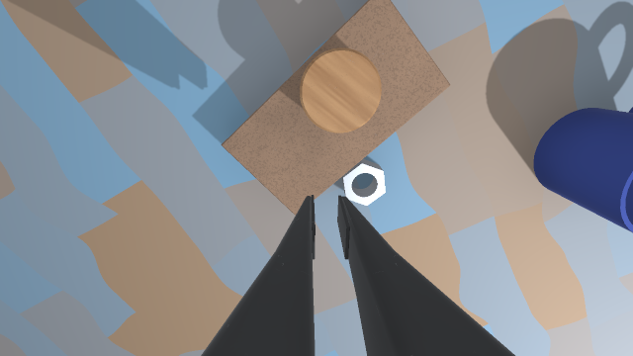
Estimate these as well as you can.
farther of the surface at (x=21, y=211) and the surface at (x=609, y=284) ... surface at (x=609, y=284)
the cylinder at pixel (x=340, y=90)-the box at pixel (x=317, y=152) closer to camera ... cylinder
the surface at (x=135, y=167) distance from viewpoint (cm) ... 24.6
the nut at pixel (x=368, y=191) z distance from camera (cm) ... 25.0
